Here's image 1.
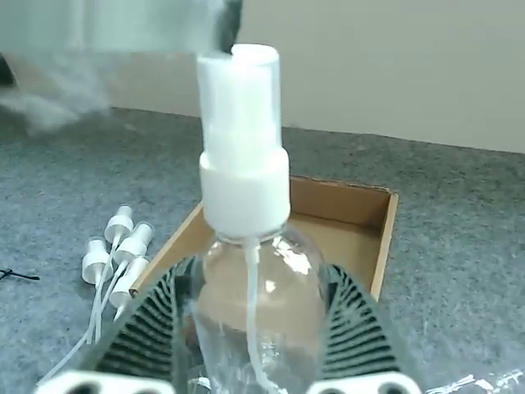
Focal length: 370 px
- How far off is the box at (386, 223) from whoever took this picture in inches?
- Around 10.6 inches
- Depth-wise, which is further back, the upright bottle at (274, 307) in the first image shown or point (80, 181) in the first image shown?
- Point (80, 181) in the first image shown
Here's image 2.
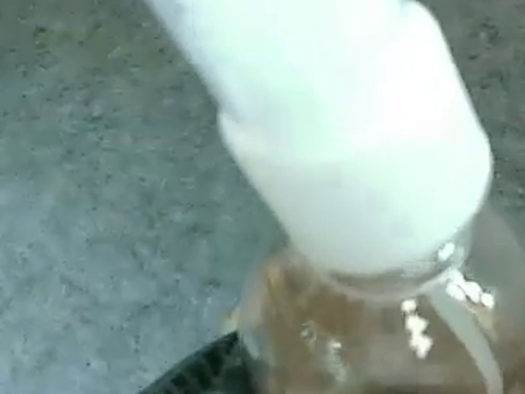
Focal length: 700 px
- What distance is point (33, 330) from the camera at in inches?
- Around 7.7 inches
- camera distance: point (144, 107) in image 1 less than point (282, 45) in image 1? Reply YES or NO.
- NO
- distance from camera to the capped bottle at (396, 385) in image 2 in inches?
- Around 3.3 inches
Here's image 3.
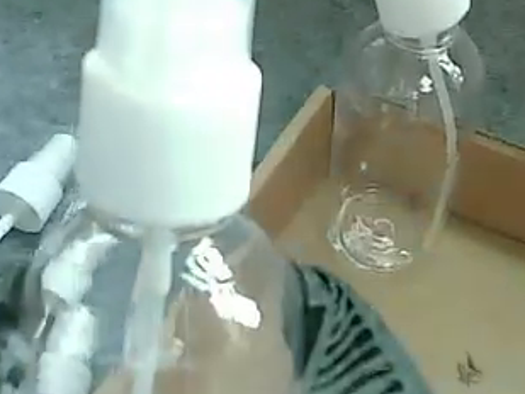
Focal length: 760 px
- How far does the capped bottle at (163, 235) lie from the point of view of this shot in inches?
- Around 3.6 inches
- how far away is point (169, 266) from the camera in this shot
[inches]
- Around 3.7 inches
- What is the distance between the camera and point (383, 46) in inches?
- Around 8.3 inches
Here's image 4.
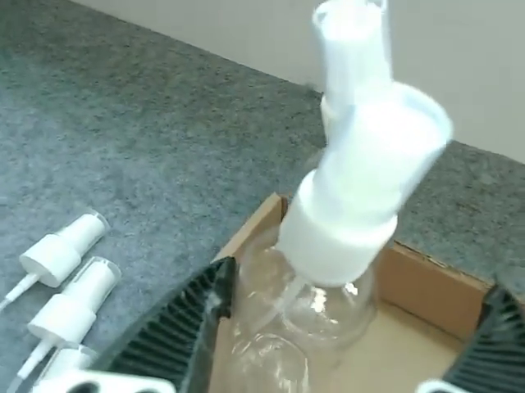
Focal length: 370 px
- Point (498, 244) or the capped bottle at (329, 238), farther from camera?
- Point (498, 244)
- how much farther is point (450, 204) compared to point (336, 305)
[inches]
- Around 6.2 inches
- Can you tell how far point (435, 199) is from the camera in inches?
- Around 9.8 inches
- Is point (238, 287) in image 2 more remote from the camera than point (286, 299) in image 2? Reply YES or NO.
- YES
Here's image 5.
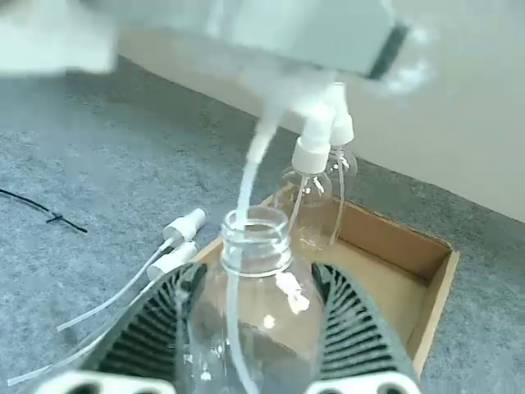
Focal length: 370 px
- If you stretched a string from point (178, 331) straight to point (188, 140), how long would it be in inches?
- Around 15.3 inches
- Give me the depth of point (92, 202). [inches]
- Around 13.5 inches
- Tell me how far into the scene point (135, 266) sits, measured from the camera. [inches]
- Around 11.3 inches
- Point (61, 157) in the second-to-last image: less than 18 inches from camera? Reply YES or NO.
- YES
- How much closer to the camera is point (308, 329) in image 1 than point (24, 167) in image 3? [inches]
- 6.9 inches
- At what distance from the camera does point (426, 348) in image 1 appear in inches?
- Around 9.3 inches
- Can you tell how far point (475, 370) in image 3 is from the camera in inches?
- Around 10.0 inches
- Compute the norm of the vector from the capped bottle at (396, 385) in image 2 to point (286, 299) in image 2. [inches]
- Around 0.7 inches
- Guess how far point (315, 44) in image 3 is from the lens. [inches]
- Around 13.7 inches
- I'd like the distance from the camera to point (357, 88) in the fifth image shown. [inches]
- Around 17.6 inches
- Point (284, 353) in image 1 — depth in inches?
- Around 4.2 inches
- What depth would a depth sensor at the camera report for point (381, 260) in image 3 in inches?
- Around 10.9 inches
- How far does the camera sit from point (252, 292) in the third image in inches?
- Around 3.8 inches
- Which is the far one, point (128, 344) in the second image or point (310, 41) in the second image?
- Point (128, 344) in the second image
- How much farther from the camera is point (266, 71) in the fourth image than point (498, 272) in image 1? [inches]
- 2.8 inches
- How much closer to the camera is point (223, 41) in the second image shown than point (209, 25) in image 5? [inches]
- 1.5 inches
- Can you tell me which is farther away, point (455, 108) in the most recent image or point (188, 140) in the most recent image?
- Point (188, 140) in the most recent image
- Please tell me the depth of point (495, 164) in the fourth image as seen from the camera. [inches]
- Around 10.8 inches
